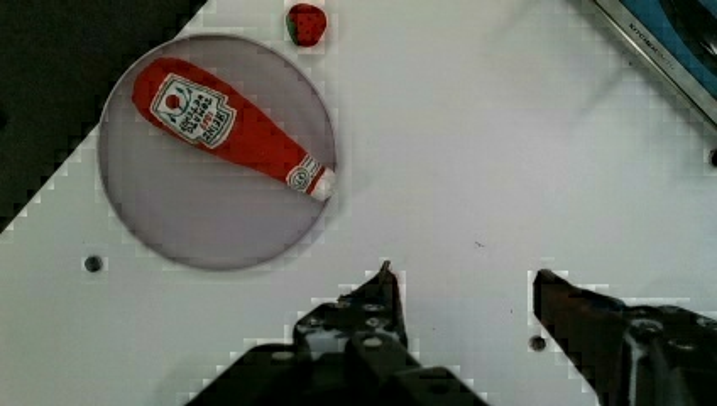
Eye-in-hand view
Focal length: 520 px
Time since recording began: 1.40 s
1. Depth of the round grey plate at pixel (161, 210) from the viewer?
approx. 554 mm
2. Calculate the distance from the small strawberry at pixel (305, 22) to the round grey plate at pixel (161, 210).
approx. 257 mm
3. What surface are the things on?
They are on a plain white surface with a few small dark holes in it.
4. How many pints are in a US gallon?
There are 8 pints in a US gallon.
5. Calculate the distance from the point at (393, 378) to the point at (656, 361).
approx. 59 mm
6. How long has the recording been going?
The recording has been going for 1.40 s.
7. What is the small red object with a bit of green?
A strawberry.
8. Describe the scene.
A round greyish-purple plate holds a red ketchup bottle with a white cap, and a small strawberry lies just beyond the plate. Two black gripper fingers reach in from the bottom edge. Part of a blue and silver object shows in the top right corner.
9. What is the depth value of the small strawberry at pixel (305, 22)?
approx. 580 mm
